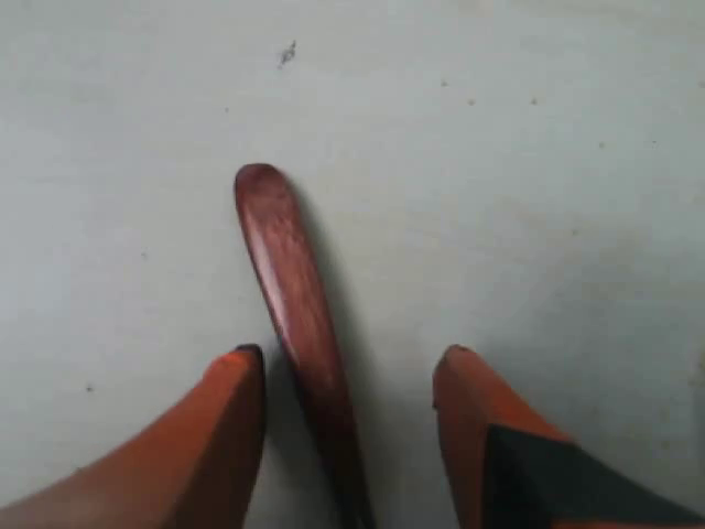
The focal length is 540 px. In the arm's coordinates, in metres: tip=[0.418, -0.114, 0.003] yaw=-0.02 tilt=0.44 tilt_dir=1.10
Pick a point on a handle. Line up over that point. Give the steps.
Handle: at (292, 288)
Going straight down, the gripper lands at: (355, 381)
Error right in the picture ~ -0.014 m
Error up in the picture ~ 0.021 m
Picture right, in the arm's axes = (cos(yaw), sin(yaw)) = (cos(-0.02), sin(-0.02)) = (1.000, -0.020)
Picture up, in the arm's axes = (-sin(yaw), cos(yaw)) = (0.020, 1.000)
Move = error right * picture right + error up * picture up = -0.014 * (1.000, -0.020) + 0.021 * (0.020, 1.000) = (-0.014, 0.021) m
Goal = tip + move = (0.418, -0.114) + (-0.014, 0.021) = (0.404, -0.093) m
Distance to move = sqrt((-0.014)**2 + 0.021**2) = 0.025 m
Lined up before moving (within 0.02 m)? 0.025 >= 0.02, so no
